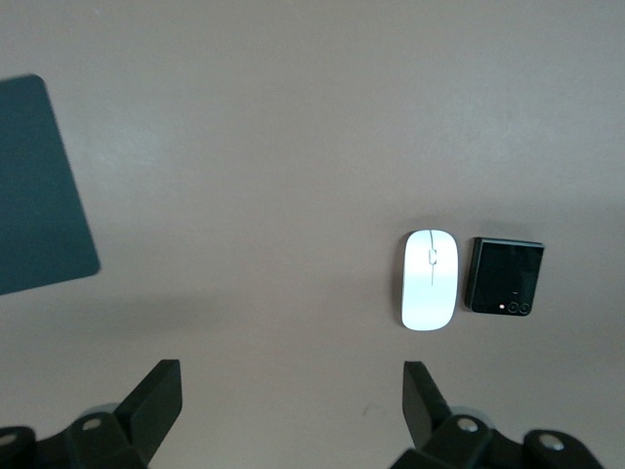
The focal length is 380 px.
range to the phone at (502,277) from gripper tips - 33.5 centimetres
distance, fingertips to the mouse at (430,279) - 27.1 centimetres
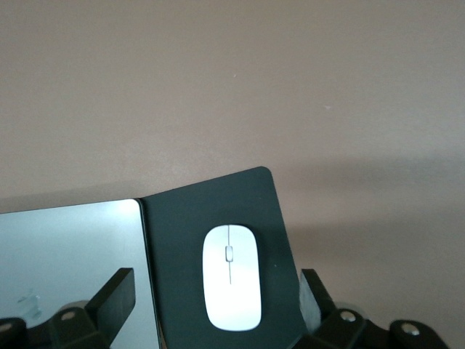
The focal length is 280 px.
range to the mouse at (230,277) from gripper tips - 12.7 centimetres
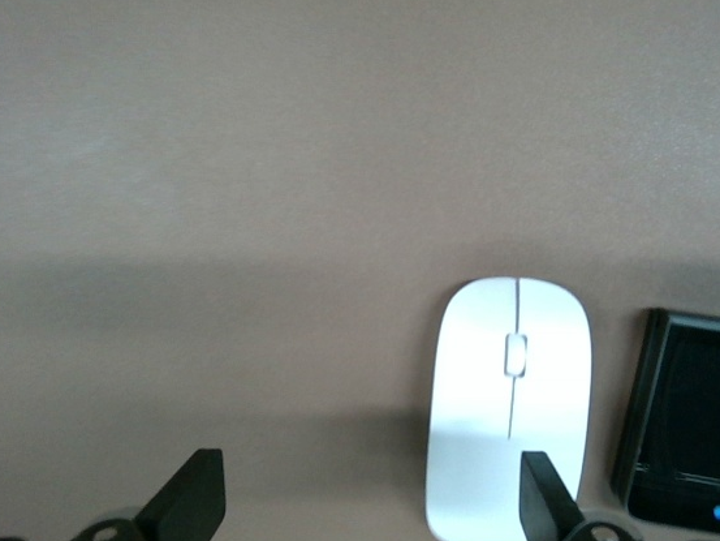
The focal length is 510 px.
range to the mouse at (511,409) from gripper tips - 5.5 centimetres
